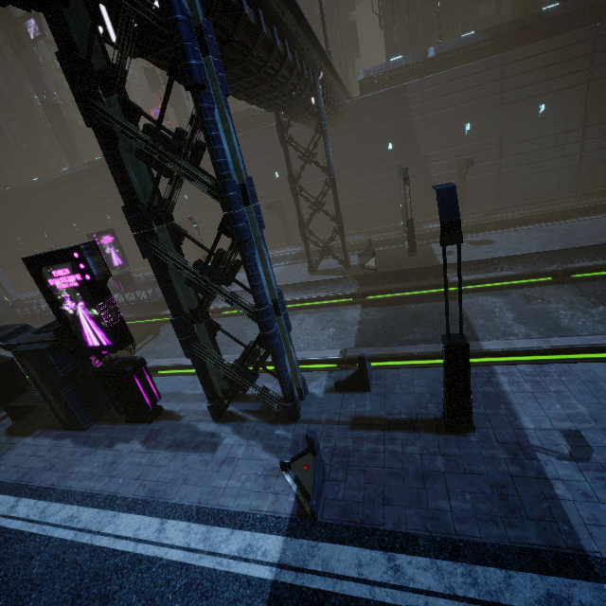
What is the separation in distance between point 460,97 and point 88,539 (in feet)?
115

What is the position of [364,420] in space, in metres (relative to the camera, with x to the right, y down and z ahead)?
(1.68, 3.24, 8.32)

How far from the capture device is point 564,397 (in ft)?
24.9

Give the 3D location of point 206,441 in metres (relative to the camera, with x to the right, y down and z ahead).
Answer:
(-2.82, 4.08, 8.91)

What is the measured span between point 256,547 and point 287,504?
979 millimetres

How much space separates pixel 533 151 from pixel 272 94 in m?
25.0

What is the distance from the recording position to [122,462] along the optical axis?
29.1 feet

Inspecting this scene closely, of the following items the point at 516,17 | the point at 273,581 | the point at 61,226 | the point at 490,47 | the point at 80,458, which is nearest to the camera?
the point at 273,581

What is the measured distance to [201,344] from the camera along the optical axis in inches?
345

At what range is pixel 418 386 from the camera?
906cm

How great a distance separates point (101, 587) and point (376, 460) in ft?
20.0

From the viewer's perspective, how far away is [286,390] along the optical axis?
8.46 m

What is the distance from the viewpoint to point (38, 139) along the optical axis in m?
50.1

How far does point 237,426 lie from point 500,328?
1119 centimetres

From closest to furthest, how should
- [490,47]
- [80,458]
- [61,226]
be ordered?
1. [80,458]
2. [490,47]
3. [61,226]

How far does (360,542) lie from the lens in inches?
223

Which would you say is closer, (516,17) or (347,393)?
(347,393)

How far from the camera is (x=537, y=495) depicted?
573 cm

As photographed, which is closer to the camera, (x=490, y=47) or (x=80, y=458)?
(x=80, y=458)

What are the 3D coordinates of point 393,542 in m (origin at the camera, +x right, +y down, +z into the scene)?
(1.66, 4.38, 5.55)

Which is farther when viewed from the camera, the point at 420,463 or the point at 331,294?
the point at 331,294

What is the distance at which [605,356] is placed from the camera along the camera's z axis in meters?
9.71

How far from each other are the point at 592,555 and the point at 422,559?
258 cm
